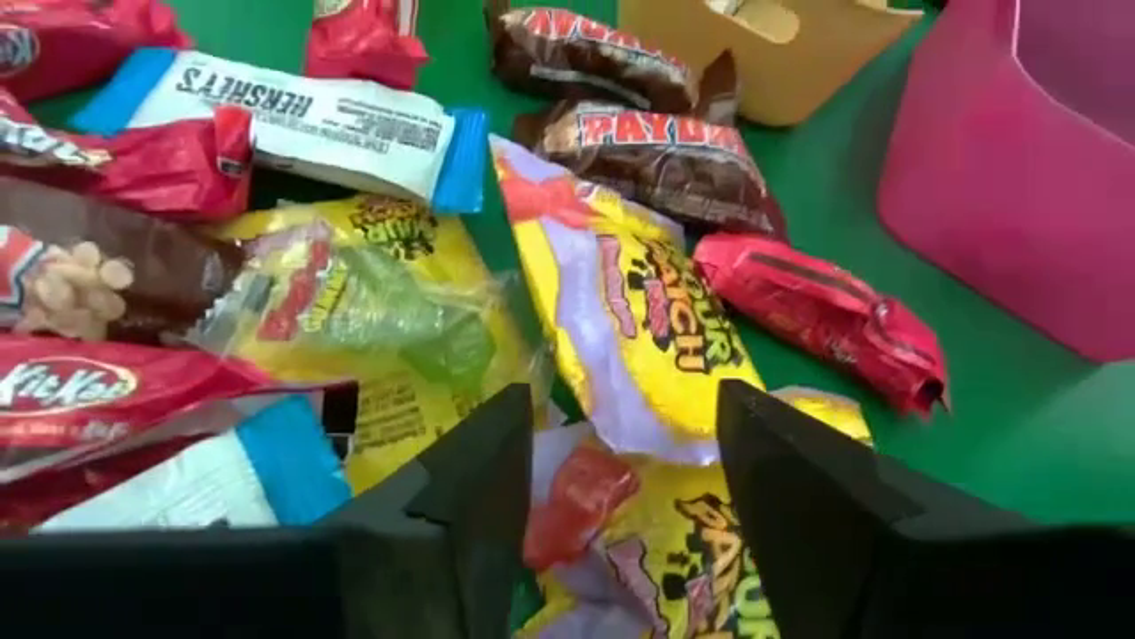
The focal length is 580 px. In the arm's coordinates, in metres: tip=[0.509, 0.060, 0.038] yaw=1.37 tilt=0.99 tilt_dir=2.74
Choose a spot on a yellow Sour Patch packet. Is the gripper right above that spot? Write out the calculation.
Yellow Sour Patch packet: pixel (648, 338)
Spot straight below the gripper: (620, 416)
Error right in the picture ≈ 0.010 m
Error up in the picture ≈ 0.022 m
Picture right, in the arm's axes = (cos(yaw), sin(yaw)) = (cos(1.37), sin(1.37)) = (0.199, 0.980)
Picture up, in the arm's axes = (-sin(yaw), cos(yaw)) = (-0.980, 0.199)
Move = error right × picture right + error up × picture up = 0.010 × (0.199, 0.980) + 0.022 × (-0.980, 0.199) = (-0.020, 0.014) m
Goal = tip + move = (0.509, 0.060) + (-0.020, 0.014) = (0.489, 0.074) m
Length of the move = √((-0.020)² + 0.014²) = 0.024 m
Lined up (within 0.02 m)? 0.024 ≥ 0.02, so no
